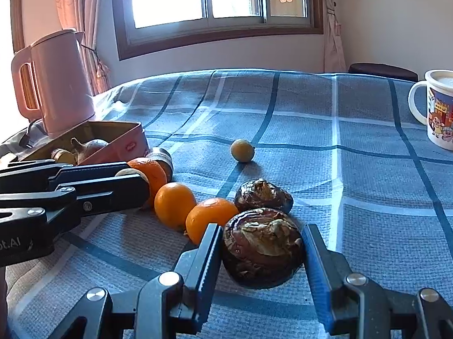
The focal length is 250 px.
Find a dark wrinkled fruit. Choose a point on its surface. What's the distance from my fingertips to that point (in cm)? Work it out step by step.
Where the fingertips would meet: at (262, 234), depth ≈ 12.9 cm
Dark wrinkled fruit: at (262, 251), depth ≈ 10.2 cm
Ahead = object depth - fingertip depth = 10.2 - 12.9 = -2.7 cm
Right of the fingertips ≈ 0.0 cm
Down from the fingertips ≈ 0.0 cm
Distance = sqrt(ahead^2 + right^2 + down^2) = sqrt((-2.7)^2 + 0.0^2 + 0.0^2) = 2.7 cm
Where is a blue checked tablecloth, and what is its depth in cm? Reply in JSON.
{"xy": [401, 218], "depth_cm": 18.8}
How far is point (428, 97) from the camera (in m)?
0.295
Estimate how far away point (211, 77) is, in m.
0.472
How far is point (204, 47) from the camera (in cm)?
139.5
